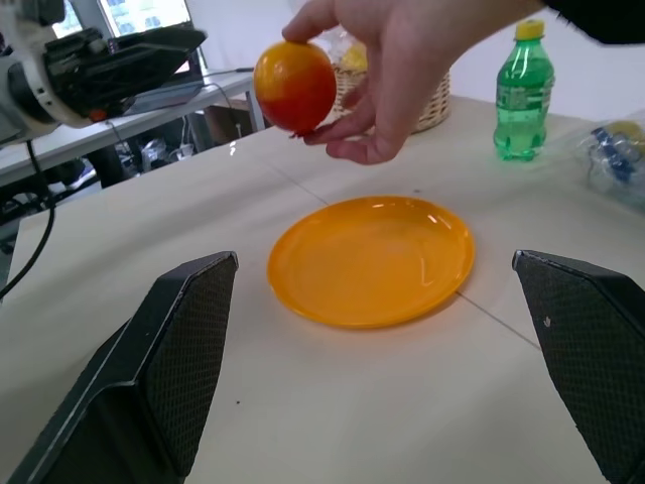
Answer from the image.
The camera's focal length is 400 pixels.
[request] How do point x=318, y=252 and point x=601, y=343 compare, which is closer to the camera?
[reply] Point x=601, y=343
[request] Camera-to-point x=187, y=465 range? No need to be exact. Say it as you would aloud.
[reply] Seven centimetres
[request] Need depth of point x=210, y=285 from the camera. No need to be exact. Say it as you would aloud.
[reply] Eight centimetres
[request] Report the depth value at point x=295, y=226. No need to be exact. Say it as you would aloud.
[reply] Forty-five centimetres
[request] please estimate depth for point x=107, y=295
No need to be exact. Say it as you would aloud.
[reply] Forty-four centimetres
[request] What is the depth value of point x=546, y=335? No need to be exact. Say it as you would aloud.
[reply] Nine centimetres
[request] Between point x=546, y=335 and point x=210, y=285, how far is it? No need to be exact. Say it as you would aloud.
[reply] Eight centimetres
